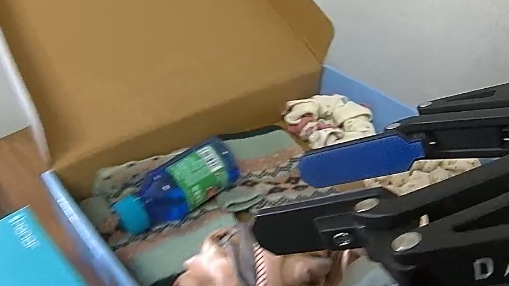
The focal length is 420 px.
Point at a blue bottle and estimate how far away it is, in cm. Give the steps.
Location: (194, 175)
Endpoints: (120, 223), (231, 154)
Span in the image = √((231 − 120)² + (223 − 154)²) = 131 px
Real span ≈ 10.2 cm
Distance = focal length × real span / span in the image = 420 × 10.2 / 131 = 32.7 cm
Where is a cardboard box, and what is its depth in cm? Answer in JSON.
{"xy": [147, 31], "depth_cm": 39.7}
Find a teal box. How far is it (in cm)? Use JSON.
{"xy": [9, 267], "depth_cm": 19.8}
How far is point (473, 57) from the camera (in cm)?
49.6
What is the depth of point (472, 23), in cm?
47.3
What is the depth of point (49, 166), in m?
0.309
